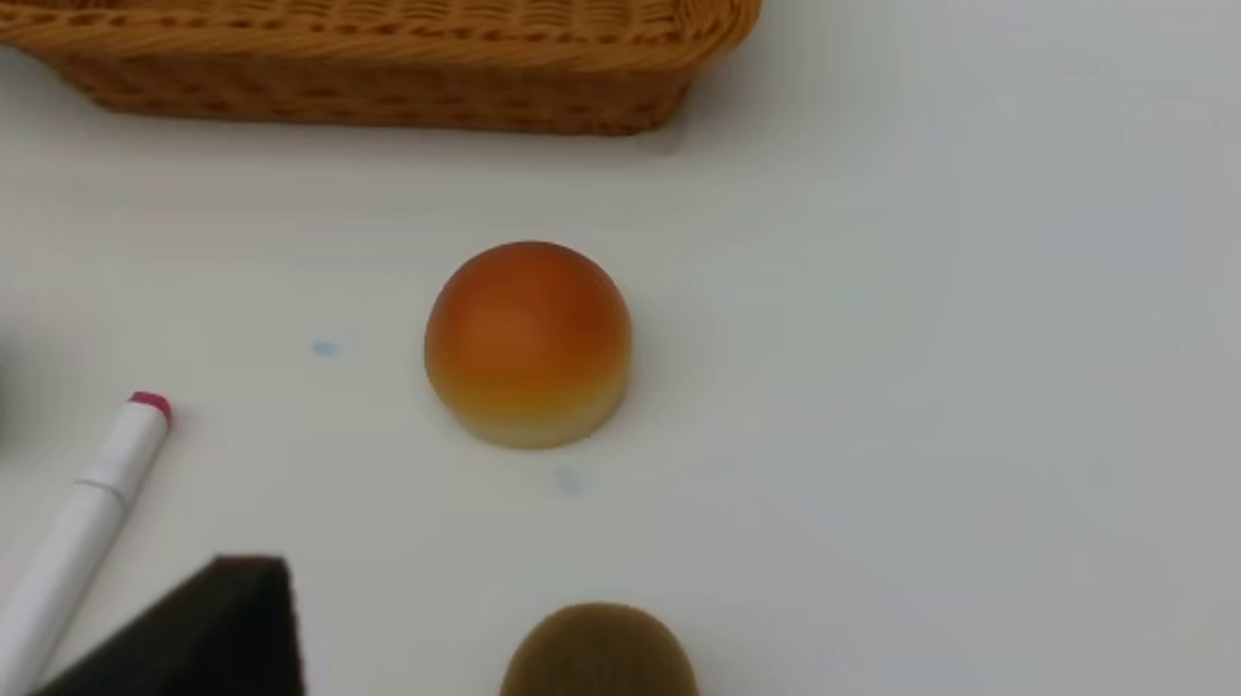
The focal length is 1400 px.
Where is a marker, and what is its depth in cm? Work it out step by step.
Pixel: (38, 611)
Endpoints: (48, 537), (98, 564)
Span in the image = sqrt((98 - 48)^2 + (564 - 537)^2) = 57 px
Actual span ≈ 1.6 cm
Distance = focal length * actual span / span in the image = 1400 * 1.6 / 57 = 39.3 cm
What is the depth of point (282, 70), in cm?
50.4
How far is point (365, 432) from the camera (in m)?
0.452
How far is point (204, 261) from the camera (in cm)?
49.8
